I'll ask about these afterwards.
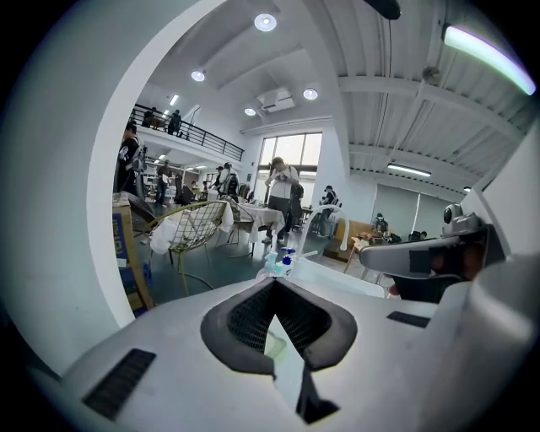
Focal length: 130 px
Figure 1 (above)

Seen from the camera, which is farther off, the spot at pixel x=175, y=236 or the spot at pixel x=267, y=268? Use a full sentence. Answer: Of the spot at pixel x=175, y=236 and the spot at pixel x=267, y=268, the more remote from the camera is the spot at pixel x=175, y=236.
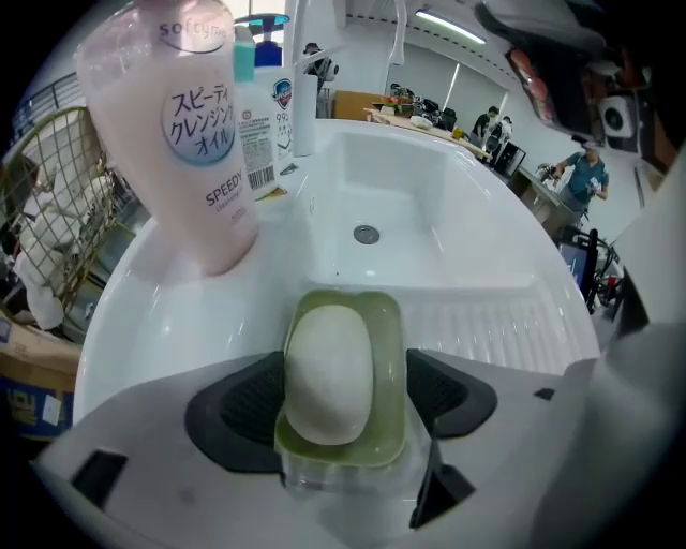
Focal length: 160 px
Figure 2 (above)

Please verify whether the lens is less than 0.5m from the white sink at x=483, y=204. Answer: yes
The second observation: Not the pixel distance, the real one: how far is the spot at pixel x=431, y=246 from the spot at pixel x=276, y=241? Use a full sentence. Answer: The vector from the spot at pixel x=431, y=246 to the spot at pixel x=276, y=241 has a length of 0.330m.
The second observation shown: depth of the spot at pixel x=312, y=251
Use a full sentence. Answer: The depth of the spot at pixel x=312, y=251 is 0.189m.
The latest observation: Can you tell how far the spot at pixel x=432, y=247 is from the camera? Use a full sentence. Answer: The picture puts the spot at pixel x=432, y=247 at a depth of 0.335m.
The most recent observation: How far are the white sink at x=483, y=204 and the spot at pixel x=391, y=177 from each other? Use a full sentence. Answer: The direct distance between the white sink at x=483, y=204 and the spot at pixel x=391, y=177 works out to 0.235m.
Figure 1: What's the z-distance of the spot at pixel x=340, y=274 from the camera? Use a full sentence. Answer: The camera is separated from the spot at pixel x=340, y=274 by 0.579m.
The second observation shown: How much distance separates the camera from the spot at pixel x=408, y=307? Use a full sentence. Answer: The distance from the camera to the spot at pixel x=408, y=307 is 0.135m.
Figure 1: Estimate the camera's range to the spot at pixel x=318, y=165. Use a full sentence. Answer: Looking through the camera, the spot at pixel x=318, y=165 is about 4.566m away.
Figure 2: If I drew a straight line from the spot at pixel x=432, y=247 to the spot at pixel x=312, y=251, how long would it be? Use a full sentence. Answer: The Euclidean distance from the spot at pixel x=432, y=247 to the spot at pixel x=312, y=251 measures 0.275m.
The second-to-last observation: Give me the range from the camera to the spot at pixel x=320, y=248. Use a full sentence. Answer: Judging by eye, the spot at pixel x=320, y=248 is 2.783m from the camera.
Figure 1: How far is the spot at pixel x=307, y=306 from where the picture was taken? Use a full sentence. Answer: The distance from the camera to the spot at pixel x=307, y=306 comes out to 0.064m.
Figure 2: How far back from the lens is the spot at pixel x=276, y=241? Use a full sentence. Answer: The distance between the lens and the spot at pixel x=276, y=241 is 0.113m.
